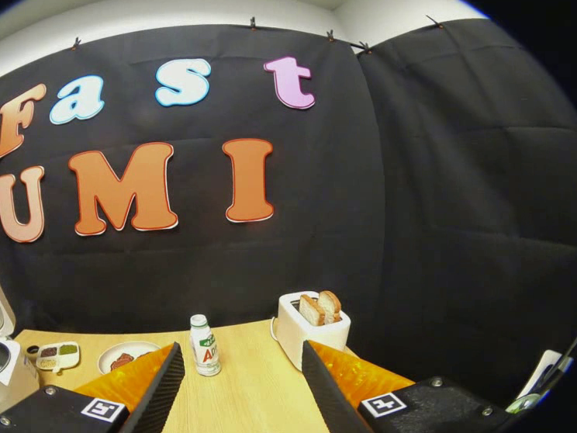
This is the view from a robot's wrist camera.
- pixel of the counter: x=251, y=394
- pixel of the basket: Can't see any basket.
